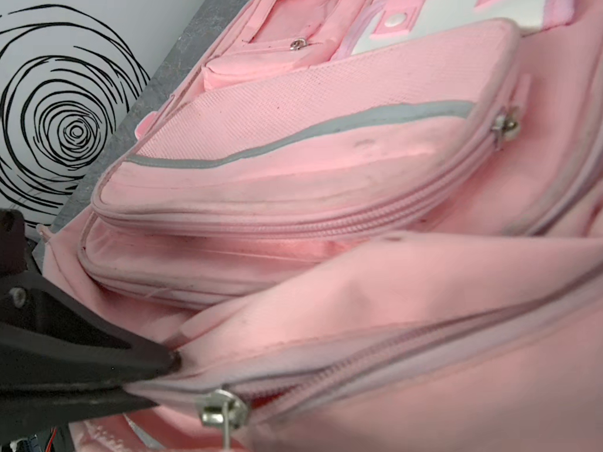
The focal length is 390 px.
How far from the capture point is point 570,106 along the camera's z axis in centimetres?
15.3

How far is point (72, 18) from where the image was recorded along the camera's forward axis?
0.536m

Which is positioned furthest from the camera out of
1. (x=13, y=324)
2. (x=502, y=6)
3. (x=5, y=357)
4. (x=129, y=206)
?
(x=502, y=6)

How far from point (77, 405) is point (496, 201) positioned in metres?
0.141

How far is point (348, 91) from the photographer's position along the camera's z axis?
0.188m

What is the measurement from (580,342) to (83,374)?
0.133 m

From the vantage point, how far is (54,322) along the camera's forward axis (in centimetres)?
13.3

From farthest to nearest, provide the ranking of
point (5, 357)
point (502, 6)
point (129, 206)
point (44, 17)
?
point (44, 17) → point (502, 6) → point (129, 206) → point (5, 357)

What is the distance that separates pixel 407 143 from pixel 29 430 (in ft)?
0.476

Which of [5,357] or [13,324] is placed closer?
[5,357]

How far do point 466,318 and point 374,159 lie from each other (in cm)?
6.0

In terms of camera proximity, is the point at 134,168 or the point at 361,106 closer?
the point at 361,106

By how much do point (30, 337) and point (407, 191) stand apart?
0.121 meters

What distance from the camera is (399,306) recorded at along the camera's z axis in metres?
0.105

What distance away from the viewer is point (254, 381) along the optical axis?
10.4cm

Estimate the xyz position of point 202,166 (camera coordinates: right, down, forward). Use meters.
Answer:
(-0.052, -0.029, 0.200)

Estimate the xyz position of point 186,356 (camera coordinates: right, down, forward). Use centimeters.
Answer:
(-3.9, 4.1, 12.3)

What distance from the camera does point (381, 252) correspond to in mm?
107

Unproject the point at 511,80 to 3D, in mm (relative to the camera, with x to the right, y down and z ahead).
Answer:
(68, -45, 154)

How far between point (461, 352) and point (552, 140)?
0.261 ft

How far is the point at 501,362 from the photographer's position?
0.104 meters

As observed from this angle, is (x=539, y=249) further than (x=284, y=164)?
No

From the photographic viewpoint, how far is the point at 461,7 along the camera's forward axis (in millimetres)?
237
